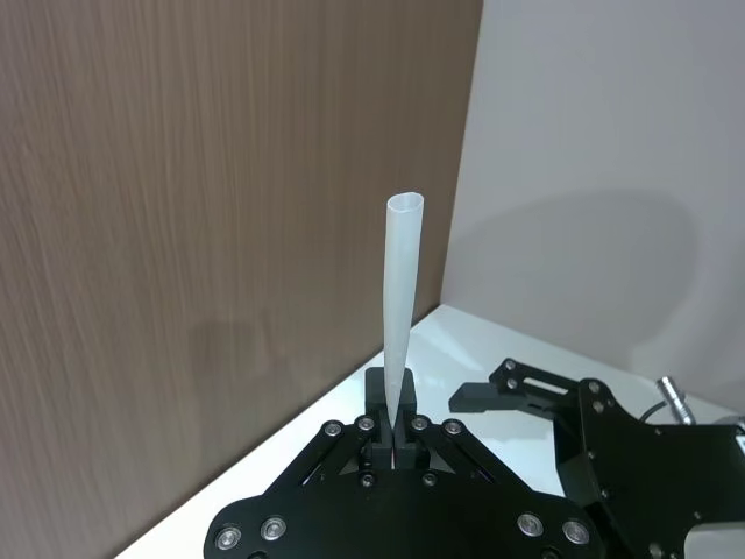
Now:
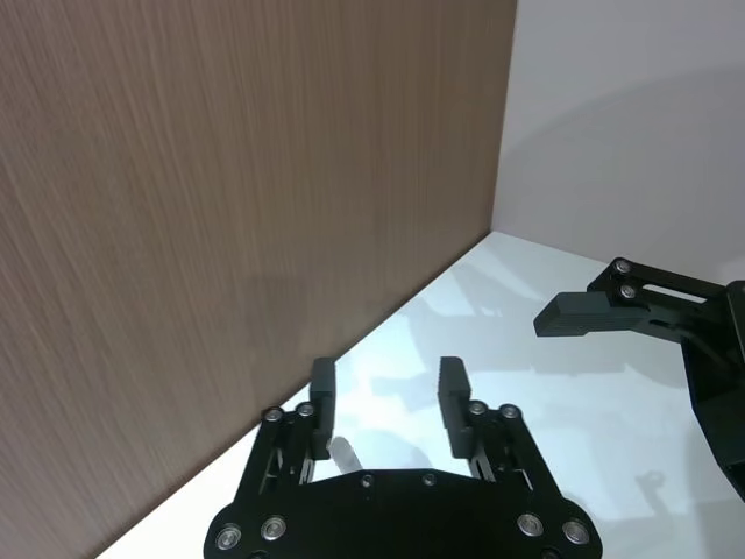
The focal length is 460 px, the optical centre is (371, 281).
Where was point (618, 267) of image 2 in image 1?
[507, 365]
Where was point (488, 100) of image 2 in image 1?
[441, 193]
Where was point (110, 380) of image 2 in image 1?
[88, 431]
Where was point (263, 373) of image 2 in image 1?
[224, 429]
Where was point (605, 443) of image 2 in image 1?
hidden
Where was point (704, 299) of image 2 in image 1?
[566, 391]
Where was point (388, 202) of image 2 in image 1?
[348, 278]
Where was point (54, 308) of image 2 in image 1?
[52, 365]
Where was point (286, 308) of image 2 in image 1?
[251, 369]
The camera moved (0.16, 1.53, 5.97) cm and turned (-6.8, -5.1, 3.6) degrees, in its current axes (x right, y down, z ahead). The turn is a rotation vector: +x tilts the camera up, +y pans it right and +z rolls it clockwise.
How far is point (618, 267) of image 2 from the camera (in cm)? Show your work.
In image 1: (507, 365)
Lens distortion: small
With the camera's turn undone = (507, 365) rotated by (6.8, 5.1, -3.6) degrees = (554, 301)
Shift in x = 554 - 618 = -64 px
Pixels from centre = 554 - 371 = 183 px
Depth = (focal length × move right - pixels from centre × move ahead) / shift = (460 × 0.16 - 183 × 5.97) / (-64) = (73.6 - 1092.51) / (-64) = -1018.91 / (-64) = 15.9 cm
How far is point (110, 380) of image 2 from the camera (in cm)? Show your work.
In image 1: (88, 431)
Lens distortion: small
With the camera's turn undone = (88, 431) rotated by (6.8, 5.1, -3.6) degrees = (157, 382)
Shift in x = 157 - 110 = 47 px
Pixels from centre = 157 - 371 = -214 px
Depth = (focal length × move right - pixels from centre × move ahead) / shift = (460 × 0.16 - (-214) × 5.97) / 47 = (73.6 - (-1277.58)) / 47 = 1351.18 / 47 = 28.7 cm
